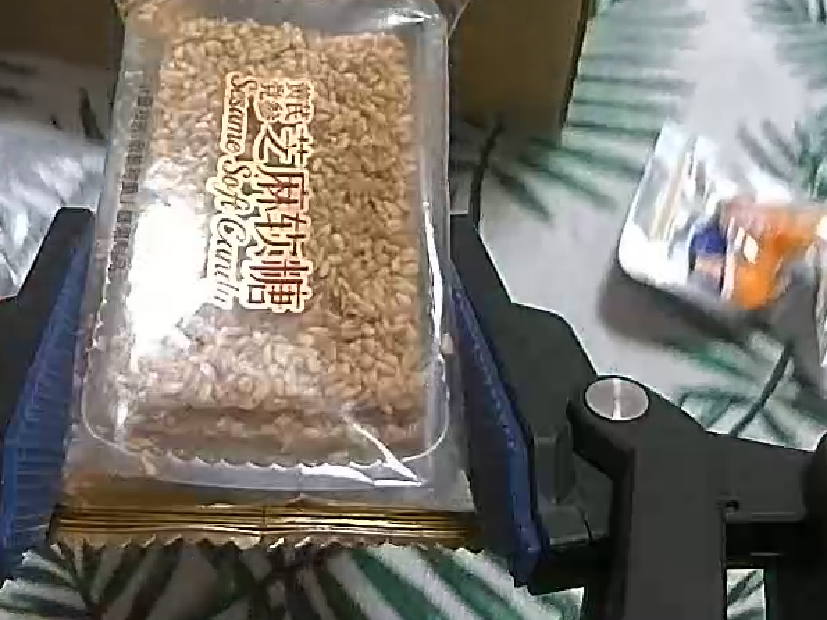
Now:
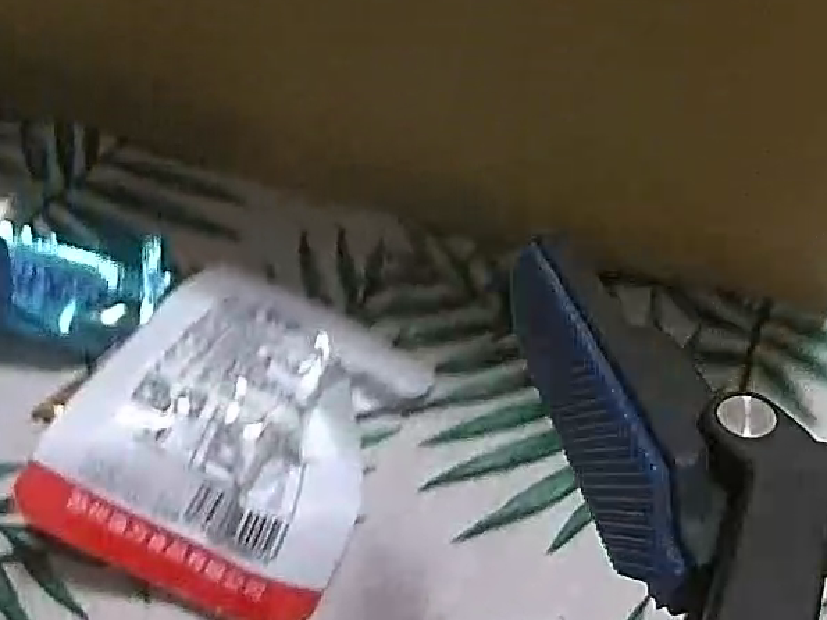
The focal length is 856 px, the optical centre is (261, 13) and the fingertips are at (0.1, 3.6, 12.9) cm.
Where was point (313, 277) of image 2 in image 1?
[91, 123]
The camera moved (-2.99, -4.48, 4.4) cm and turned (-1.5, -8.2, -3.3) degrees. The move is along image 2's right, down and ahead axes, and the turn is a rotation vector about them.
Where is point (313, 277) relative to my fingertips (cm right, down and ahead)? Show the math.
In image 1: (91, 123)
Lens distortion: small
Without the rotation = (91, 123) rotated by (1.5, 8.2, 3.3) degrees = (211, 92)
Disparity in y = 92 - 277 = -185 px
Pixels from centre = 92 - 13 = 79 px
Depth = (focal length · move down - pixels from centre · move ahead) / disparity = (856 · (-4.48) - 79 · 4.4) / (-185) = (-3834.88 - 347.6) / (-185) = -4182.48 / (-185) = 22.6 cm
Right of the camera ≈ 1.4 cm
Down from the camera ≈ 7.2 cm
Offset = (right, down, depth) - fingertips = (1.4, 7.2, 22.6) - (0.1, 3.6, 12.9) = (1.3, 3.6, 9.7) cm
Between the fingers? no
